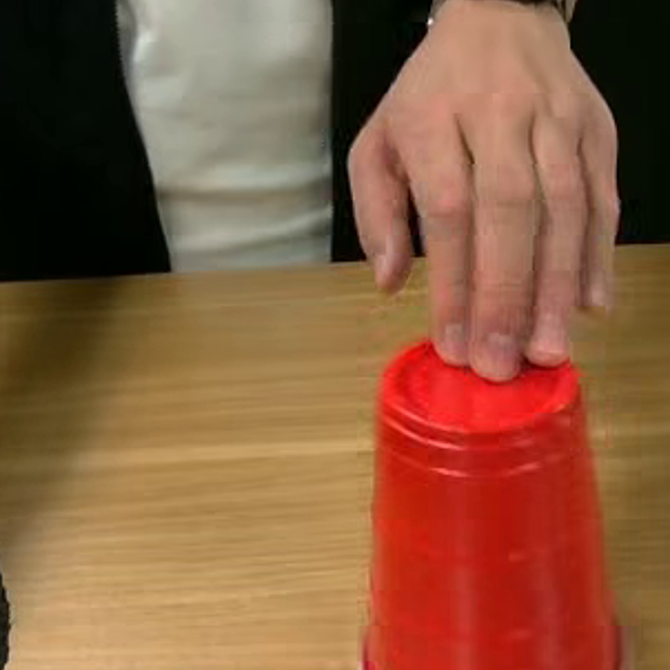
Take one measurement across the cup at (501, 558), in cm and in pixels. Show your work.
Real size ≈ 7.2 cm
Opposite edges: (373, 550), (604, 565)
Size in the image = √((604 - 373)² + (565 - 550)²) = 231 px
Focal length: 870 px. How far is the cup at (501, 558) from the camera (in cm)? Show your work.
Depth = focal length · real size / size in the image = 870 · 7.2 / 231 = 27.1 cm
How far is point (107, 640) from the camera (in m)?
0.325
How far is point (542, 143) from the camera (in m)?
0.277
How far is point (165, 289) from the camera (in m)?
0.623
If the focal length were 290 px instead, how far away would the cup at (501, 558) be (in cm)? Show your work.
Depth = focal length · real size / size in the image = 290 · 7.2 / 231 = 9.0 cm
